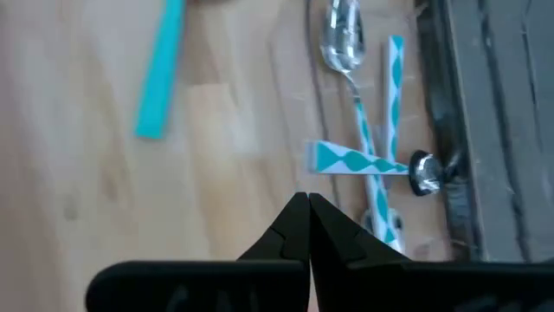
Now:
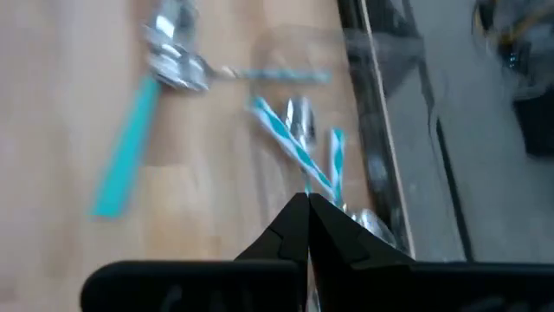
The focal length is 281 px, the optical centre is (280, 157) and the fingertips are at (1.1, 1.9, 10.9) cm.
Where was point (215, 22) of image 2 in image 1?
out of view
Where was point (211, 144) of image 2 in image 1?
[250, 56]
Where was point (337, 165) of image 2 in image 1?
[395, 77]
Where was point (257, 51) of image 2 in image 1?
out of view
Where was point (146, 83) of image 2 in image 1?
out of view
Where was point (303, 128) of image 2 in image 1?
[350, 33]
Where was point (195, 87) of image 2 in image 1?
out of view
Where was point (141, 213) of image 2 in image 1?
[184, 137]
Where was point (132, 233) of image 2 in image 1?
[177, 158]
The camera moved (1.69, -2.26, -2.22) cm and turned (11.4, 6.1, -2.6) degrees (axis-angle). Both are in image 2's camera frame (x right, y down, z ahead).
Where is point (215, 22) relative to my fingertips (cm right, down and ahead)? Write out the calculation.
In image 1: out of view, so can't triangulate
Depth by eye ≈ 26.7 cm
Right of the camera = (x - centre x) × depth / focal length = (215 - 280) × 26.7 / 281 = -6.2 cm
Down from the camera = (y - centre y) × depth / focal length = (22 - 157) × 26.7 / 281 = -12.8 cm
Offset = (right, down, depth) - fingertips = (-6.2, -12.8, 26.7) - (1.1, 1.9, 10.9) = (-7.3, -14.7, 15.8) cm
If I closed now, would that point be between the fingertips? no
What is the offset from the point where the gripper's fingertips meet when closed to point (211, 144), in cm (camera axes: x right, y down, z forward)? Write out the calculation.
In image 1: (250, 56)
Lens distortion: small
Corrected for the turn = (250, 56) rotated by (-11.4, -6.1, 2.6) degrees = (225, 113)
Shift in y = 113 - 144 = -31 px
Pixels from centre = 113 - 157 = -44 px
Depth = (focal length × move down - pixels from centre × move ahead) / shift = (281 × (-2.26) - (-44) × (-2.22)) / (-31) = (-635.06 - 97.68) / (-31) = -732.74 / (-31) = 23.6 cm
Right of the camera = (x - centre x) × depth / focal length = (211 - 280) × 23.6 / 281 = -5.8 cm
Down from the camera = (y - centre y) × depth / focal length = (144 - 157) × 23.6 / 281 = -1.1 cm
Offset = (right, down, depth) - fingertips = (-5.8, -1.1, 23.6) - (1.1, 1.9, 10.9) = (-6.9, -3.0, 12.7) cm
If I closed now, would that point be between the fingertips? no
